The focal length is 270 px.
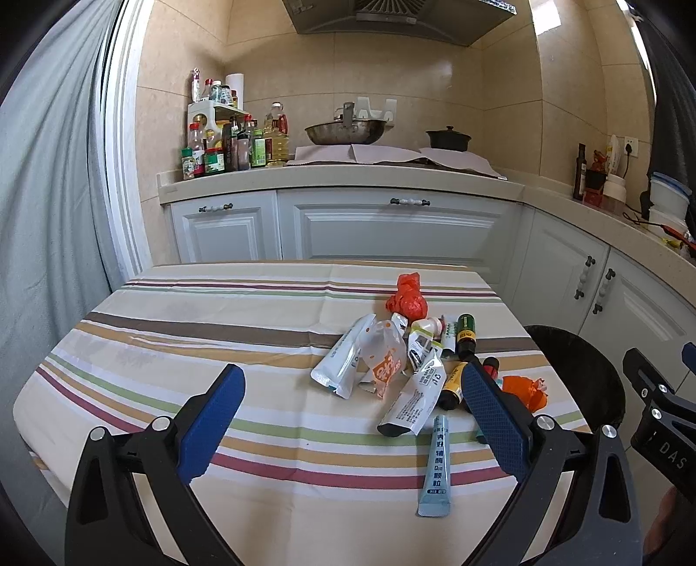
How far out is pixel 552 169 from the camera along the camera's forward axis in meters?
0.718

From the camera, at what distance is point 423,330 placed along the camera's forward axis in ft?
0.909

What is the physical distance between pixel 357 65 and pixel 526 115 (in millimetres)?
803

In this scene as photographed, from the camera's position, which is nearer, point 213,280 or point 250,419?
point 250,419

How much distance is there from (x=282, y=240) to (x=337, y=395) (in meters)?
0.645

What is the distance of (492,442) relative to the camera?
7.5cm

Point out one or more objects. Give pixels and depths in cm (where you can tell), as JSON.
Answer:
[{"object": "grey curtain", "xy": [48, 196]}, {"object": "red bag", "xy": [407, 301], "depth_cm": 33.0}, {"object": "pale blue tube", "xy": [437, 466], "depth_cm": 16.3}, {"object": "wok", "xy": [346, 131], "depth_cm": 79.3}, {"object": "black pot", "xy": [448, 139], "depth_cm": 86.7}, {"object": "striped tablecloth", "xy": [174, 331], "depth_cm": 31.5}]

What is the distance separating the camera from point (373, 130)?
834 mm

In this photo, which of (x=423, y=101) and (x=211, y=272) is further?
(x=423, y=101)

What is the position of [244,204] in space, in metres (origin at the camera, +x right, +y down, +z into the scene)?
(-0.322, -0.264, 0.726)

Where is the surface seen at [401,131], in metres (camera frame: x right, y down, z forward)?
(0.238, -0.777, 1.102)

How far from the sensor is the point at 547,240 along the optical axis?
0.643 metres

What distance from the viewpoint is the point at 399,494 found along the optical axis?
153mm

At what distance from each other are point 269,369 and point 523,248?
869 mm

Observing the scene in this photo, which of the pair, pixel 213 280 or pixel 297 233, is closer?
pixel 213 280

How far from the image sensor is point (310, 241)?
805mm

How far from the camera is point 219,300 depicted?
1.287ft

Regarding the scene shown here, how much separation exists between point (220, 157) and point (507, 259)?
1.039 meters
